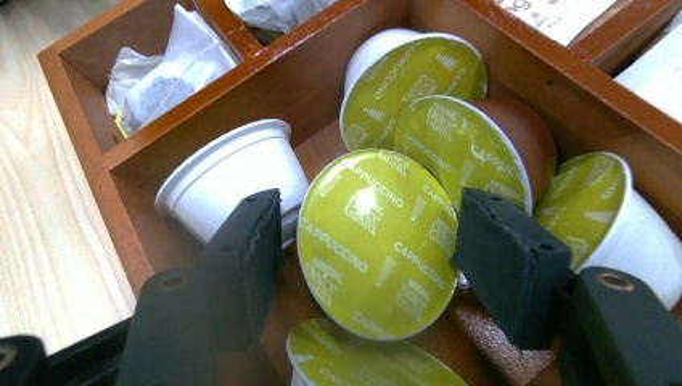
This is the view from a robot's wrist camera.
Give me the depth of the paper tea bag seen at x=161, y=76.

5.5 in

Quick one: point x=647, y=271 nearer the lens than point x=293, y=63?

yep

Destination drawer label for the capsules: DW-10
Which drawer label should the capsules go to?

Drawer DW-10

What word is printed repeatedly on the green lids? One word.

Cappuccino

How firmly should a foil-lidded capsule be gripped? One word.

Gently

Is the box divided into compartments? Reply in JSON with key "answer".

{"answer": "yes"}

